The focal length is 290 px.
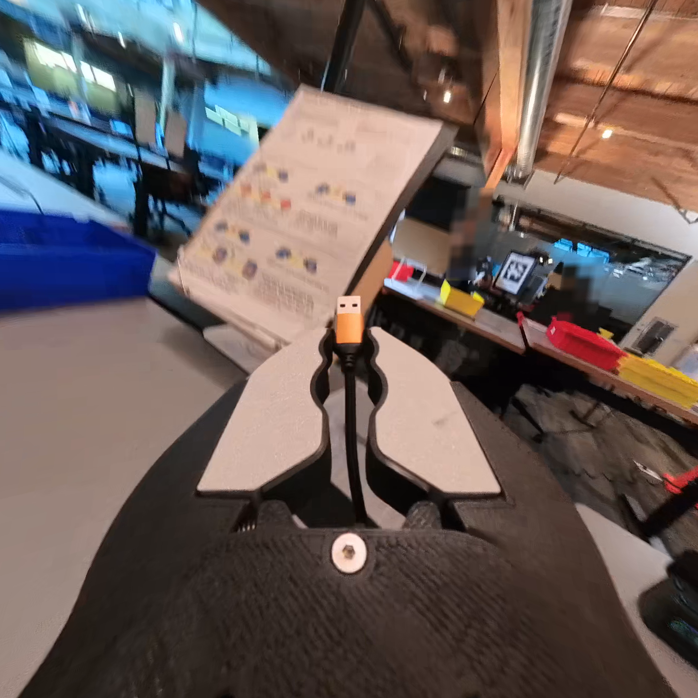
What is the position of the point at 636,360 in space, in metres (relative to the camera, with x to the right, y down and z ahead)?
(1.266, 0.049, 1.290)

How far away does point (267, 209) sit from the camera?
48.5cm

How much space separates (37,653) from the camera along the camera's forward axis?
0.183 metres

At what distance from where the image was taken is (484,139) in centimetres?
466.4

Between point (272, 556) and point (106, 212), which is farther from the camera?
point (106, 212)

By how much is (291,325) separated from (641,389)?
5.197 ft

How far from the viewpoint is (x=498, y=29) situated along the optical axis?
2.671 metres

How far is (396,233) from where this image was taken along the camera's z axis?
163.3cm

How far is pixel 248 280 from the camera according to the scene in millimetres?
461

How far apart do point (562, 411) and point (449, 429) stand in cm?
359.3

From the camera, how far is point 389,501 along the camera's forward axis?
7.5 cm

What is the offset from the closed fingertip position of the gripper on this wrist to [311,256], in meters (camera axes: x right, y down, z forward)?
(-0.057, -0.134, 0.305)

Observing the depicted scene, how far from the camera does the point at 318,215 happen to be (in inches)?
18.26

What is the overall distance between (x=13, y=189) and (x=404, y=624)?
1.274 m

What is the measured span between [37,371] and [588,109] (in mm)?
5866

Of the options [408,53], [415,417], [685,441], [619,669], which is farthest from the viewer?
[408,53]

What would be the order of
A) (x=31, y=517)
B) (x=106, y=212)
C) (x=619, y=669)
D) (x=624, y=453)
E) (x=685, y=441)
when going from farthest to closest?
(x=624, y=453)
(x=685, y=441)
(x=106, y=212)
(x=31, y=517)
(x=619, y=669)

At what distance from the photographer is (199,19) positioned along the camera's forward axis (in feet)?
16.154

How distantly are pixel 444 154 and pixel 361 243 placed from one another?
20.5 cm

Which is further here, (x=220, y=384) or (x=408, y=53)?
(x=408, y=53)

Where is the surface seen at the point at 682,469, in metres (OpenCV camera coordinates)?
(3.111, 1.121, 2.732)

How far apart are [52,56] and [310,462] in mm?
7677

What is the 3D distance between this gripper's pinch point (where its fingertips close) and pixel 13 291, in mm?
568

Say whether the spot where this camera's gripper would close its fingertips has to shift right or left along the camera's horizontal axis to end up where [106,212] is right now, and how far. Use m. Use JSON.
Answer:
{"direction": "left", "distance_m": 0.744}

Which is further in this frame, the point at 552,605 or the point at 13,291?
the point at 13,291

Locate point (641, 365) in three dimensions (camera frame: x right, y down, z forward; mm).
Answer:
(1282, 74, 1282)

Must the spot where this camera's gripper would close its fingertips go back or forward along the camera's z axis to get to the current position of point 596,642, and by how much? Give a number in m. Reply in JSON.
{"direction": "back", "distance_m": 0.103}
